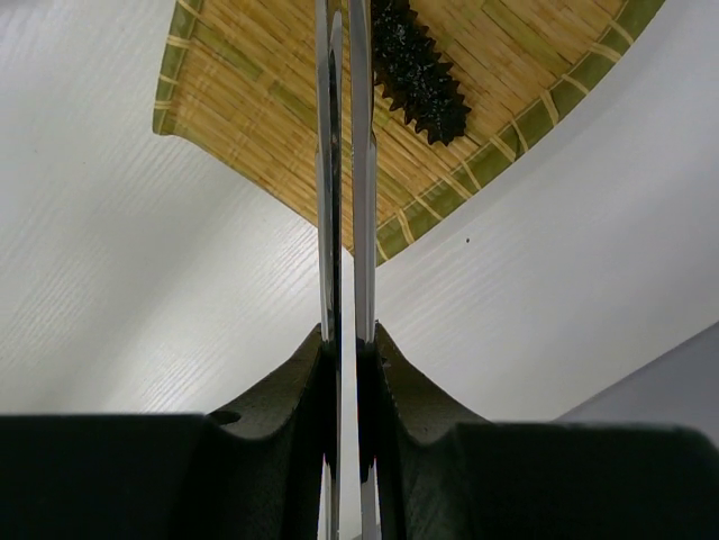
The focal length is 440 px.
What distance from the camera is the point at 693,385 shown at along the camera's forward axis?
0.968 feet

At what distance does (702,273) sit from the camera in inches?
10.20

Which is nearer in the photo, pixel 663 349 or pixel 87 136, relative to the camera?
pixel 87 136

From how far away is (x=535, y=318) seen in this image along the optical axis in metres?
0.28

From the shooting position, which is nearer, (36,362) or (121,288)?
(121,288)

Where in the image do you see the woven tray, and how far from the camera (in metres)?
[258,101], 0.203 metres

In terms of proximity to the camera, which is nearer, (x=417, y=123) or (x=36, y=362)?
(x=417, y=123)

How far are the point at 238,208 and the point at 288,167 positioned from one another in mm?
51

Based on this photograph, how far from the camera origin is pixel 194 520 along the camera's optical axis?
0.03 metres

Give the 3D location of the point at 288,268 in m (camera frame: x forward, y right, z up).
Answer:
(0.266, -0.043, 0.003)

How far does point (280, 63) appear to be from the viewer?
199 mm

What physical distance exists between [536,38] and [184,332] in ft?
0.85

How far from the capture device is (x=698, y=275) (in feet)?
0.85

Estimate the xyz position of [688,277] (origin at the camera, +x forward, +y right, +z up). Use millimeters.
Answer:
(260, 197, -2)

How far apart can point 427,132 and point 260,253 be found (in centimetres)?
11.9

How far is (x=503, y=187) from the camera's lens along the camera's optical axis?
24.0 cm

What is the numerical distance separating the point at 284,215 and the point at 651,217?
0.677 ft

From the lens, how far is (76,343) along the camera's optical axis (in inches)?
11.74
